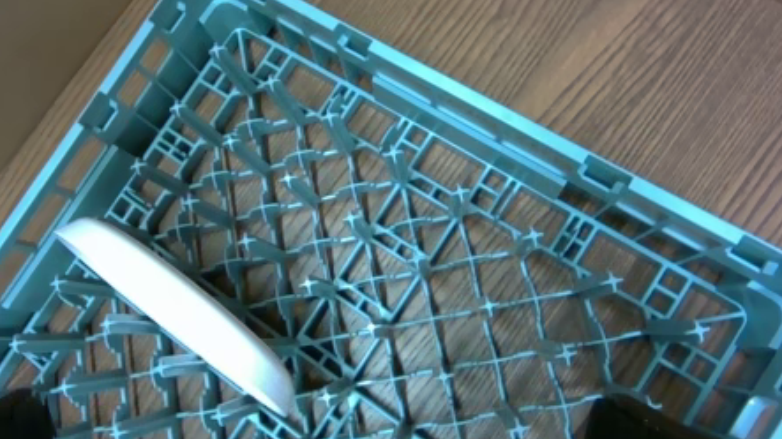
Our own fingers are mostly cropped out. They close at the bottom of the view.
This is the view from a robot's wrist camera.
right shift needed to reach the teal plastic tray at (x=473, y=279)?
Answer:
Yes
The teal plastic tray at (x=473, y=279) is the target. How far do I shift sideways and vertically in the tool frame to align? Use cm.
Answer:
11.7 cm right and 15.7 cm down
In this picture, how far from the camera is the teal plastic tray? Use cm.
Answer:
43.8 cm
